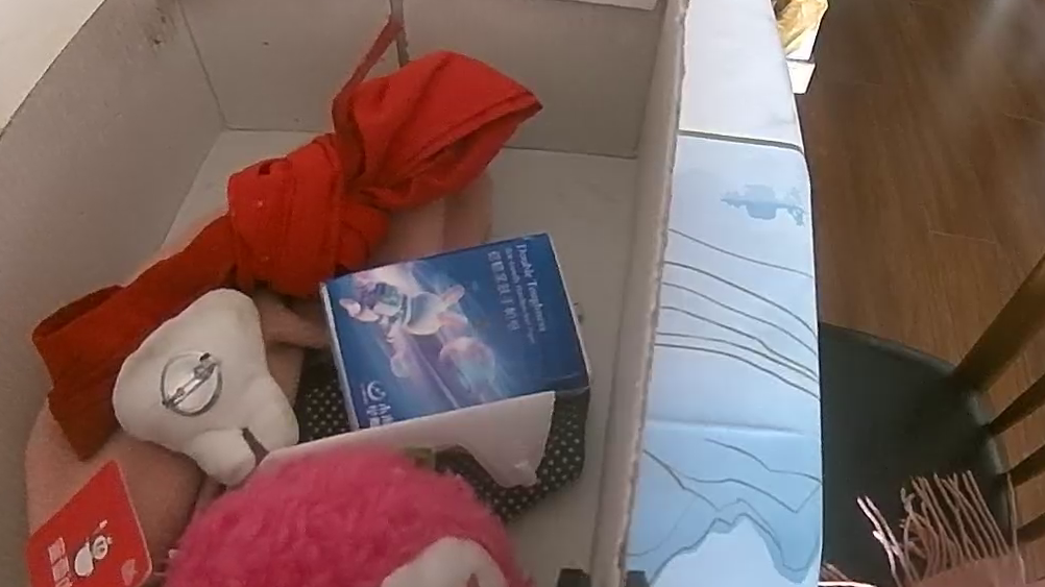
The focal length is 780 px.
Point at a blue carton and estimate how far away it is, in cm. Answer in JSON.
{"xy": [466, 326], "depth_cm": 23.2}
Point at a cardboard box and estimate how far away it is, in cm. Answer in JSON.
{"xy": [212, 63], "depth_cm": 28.7}
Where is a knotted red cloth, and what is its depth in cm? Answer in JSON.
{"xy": [409, 138], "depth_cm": 23.2}
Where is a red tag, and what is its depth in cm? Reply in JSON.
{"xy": [90, 557], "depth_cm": 17.5}
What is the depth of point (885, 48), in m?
1.54
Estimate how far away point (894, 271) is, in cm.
124.1
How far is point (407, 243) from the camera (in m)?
0.25
